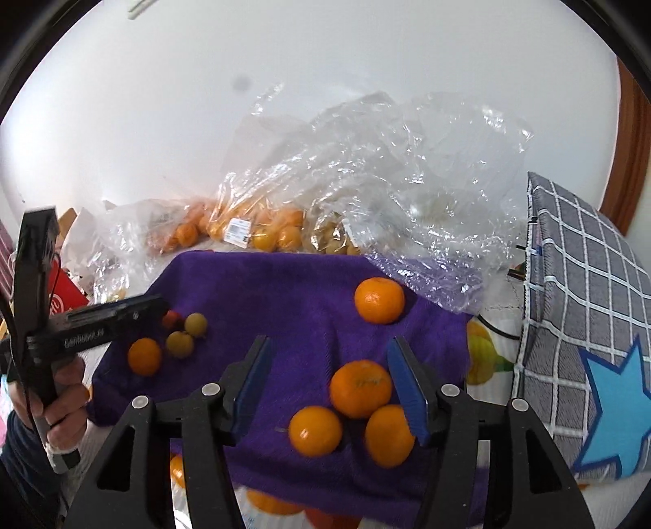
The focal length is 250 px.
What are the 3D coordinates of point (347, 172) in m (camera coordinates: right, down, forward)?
(0.020, -0.123, 0.278)

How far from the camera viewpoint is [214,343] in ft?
0.730

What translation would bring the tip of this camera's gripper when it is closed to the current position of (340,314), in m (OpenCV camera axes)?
(0.008, -0.001, 0.100)

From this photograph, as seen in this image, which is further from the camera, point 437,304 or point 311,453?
point 437,304

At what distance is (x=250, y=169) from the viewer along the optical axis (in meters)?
0.345

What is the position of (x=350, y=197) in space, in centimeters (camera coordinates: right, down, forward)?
(2.3, -8.9, 27.1)

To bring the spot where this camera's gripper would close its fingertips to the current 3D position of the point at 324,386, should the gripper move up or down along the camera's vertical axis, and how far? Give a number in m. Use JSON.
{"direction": "down", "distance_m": 0.047}

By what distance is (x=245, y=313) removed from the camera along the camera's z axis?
248mm

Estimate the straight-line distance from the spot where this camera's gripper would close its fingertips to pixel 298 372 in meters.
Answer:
0.079

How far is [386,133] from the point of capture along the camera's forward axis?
233mm

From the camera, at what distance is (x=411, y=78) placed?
23.7 centimetres

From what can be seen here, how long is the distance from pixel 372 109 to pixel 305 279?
22.8 cm

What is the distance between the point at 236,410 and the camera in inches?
2.55

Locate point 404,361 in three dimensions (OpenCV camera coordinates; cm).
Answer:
(2.9, 3.3, 9.1)

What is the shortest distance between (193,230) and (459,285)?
401mm

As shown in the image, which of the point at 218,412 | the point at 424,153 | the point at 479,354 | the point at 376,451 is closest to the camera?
the point at 218,412

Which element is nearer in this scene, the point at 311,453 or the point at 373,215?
the point at 311,453

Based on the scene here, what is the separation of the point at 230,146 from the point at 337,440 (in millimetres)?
412

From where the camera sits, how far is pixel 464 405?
6.3 centimetres

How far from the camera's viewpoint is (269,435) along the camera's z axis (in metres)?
0.154

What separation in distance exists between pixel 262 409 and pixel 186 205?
1.224 feet

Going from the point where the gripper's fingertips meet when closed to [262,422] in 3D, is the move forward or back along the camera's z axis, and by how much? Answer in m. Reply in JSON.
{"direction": "forward", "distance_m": 0.033}

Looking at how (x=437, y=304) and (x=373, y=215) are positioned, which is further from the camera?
(x=373, y=215)

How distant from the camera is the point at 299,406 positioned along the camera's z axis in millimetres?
169

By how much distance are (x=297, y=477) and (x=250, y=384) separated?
0.362ft

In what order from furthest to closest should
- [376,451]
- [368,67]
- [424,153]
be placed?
[368,67] > [424,153] > [376,451]

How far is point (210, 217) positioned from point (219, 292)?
6.86 inches
